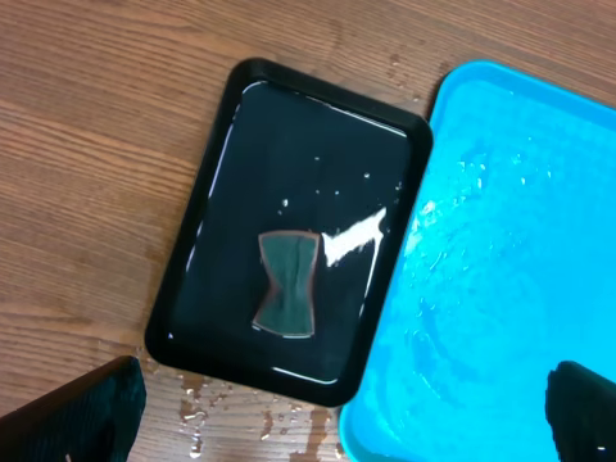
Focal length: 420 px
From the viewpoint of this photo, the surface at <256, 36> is 398 mm away.
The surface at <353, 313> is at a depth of 395 mm.
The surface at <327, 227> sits 394 mm from the camera.
